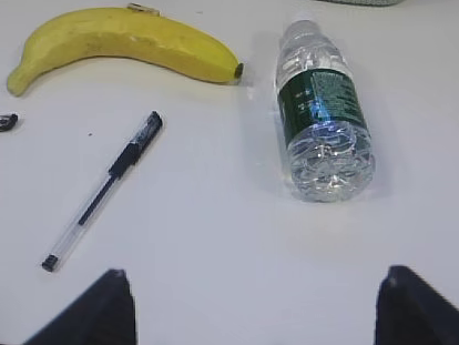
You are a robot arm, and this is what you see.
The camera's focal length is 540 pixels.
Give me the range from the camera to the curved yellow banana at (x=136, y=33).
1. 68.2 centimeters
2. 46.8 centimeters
2
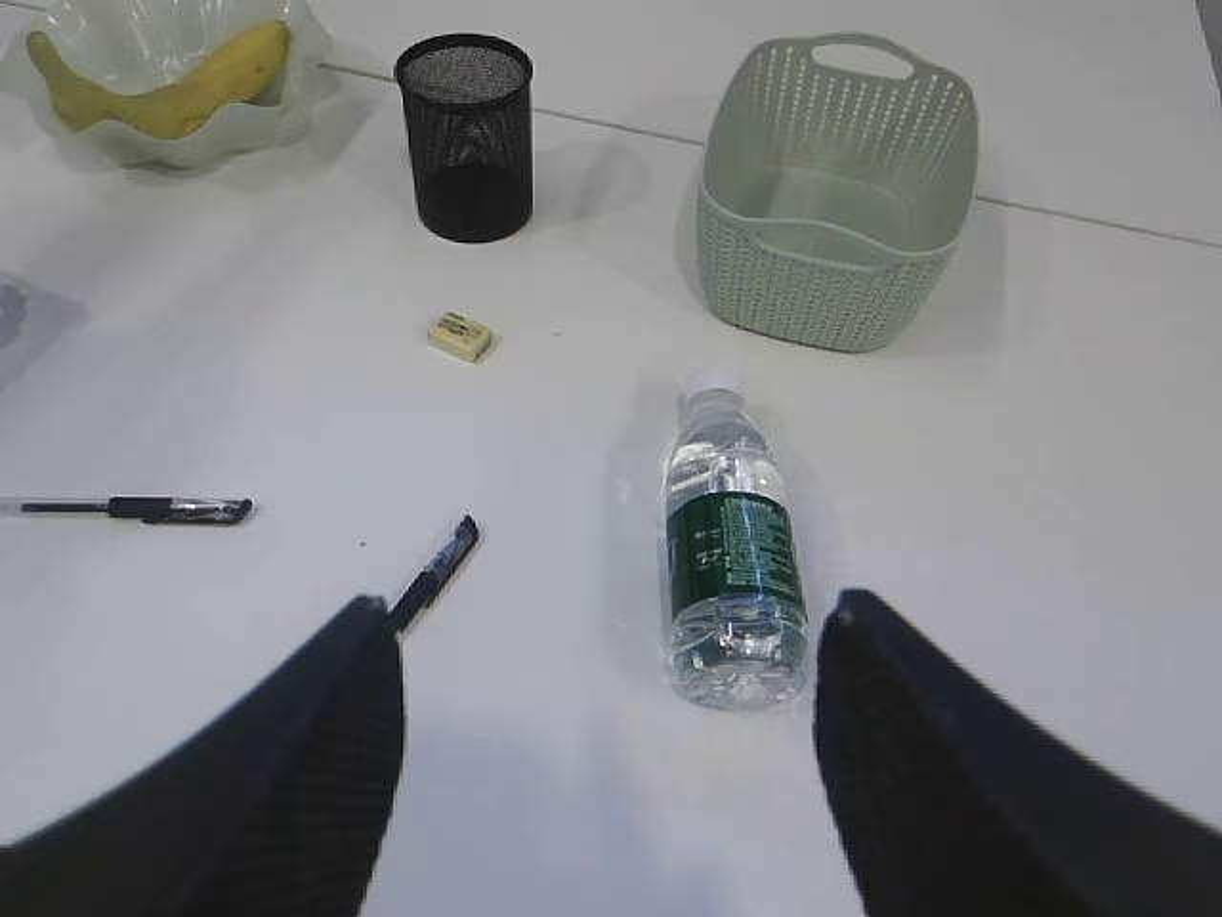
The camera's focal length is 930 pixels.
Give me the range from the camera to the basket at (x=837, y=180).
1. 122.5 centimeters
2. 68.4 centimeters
2
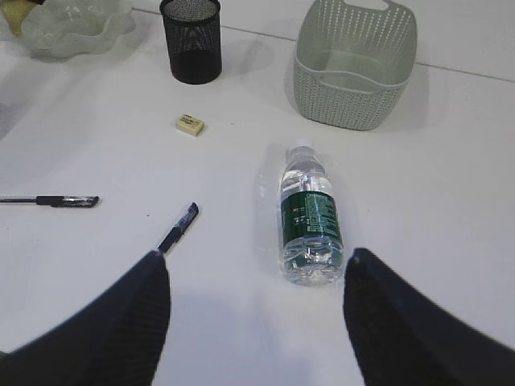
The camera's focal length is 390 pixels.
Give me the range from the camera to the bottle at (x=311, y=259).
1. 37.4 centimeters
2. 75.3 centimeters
1
